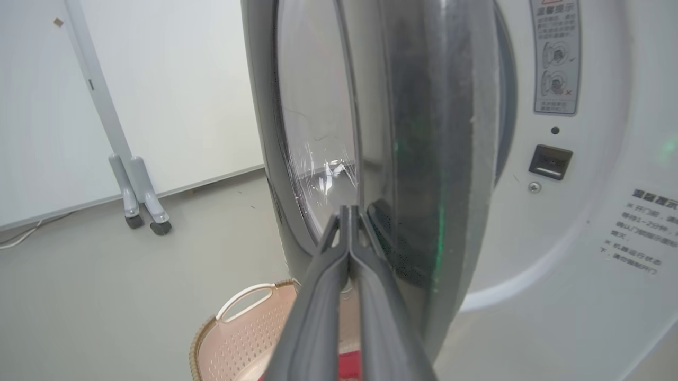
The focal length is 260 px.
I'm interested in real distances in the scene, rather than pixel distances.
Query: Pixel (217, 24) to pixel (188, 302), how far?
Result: 903 mm
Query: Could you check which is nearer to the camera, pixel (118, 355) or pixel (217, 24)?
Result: pixel (118, 355)
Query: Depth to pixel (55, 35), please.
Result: 694 mm
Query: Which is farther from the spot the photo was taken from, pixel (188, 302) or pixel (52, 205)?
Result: pixel (52, 205)
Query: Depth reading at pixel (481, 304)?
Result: 226 mm
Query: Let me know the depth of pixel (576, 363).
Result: 176 mm
